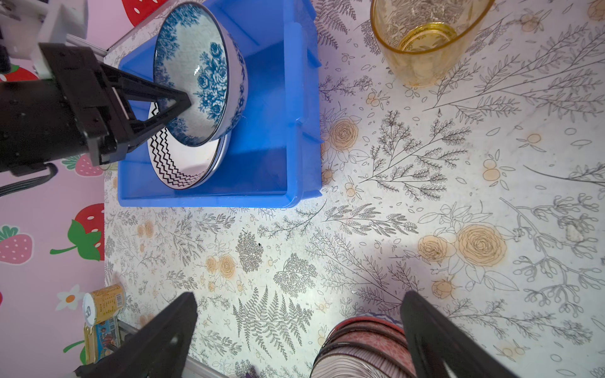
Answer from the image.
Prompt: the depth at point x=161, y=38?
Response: Looks like 8.4 in.

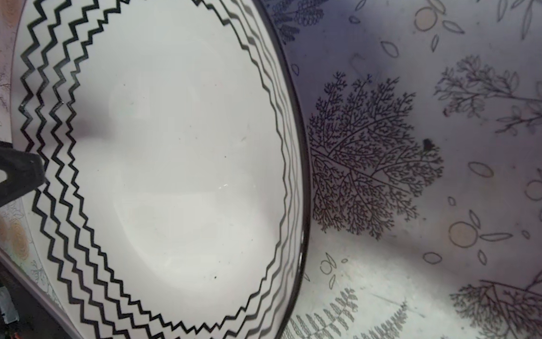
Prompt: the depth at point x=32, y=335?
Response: Looks like 12.2 in.

